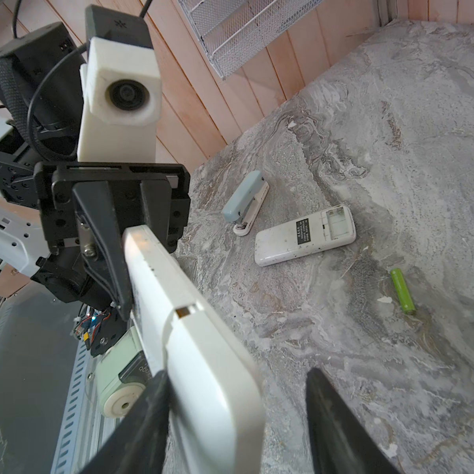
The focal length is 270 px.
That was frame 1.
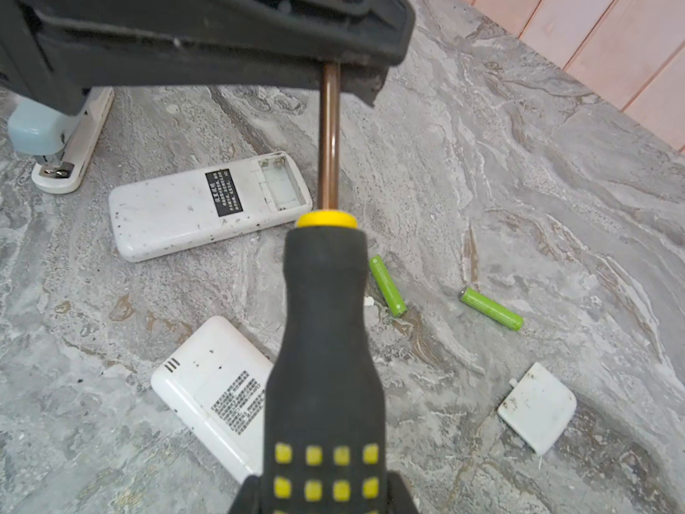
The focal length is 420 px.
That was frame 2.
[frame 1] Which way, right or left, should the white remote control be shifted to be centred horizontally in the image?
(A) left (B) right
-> A
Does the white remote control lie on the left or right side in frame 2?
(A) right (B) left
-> B
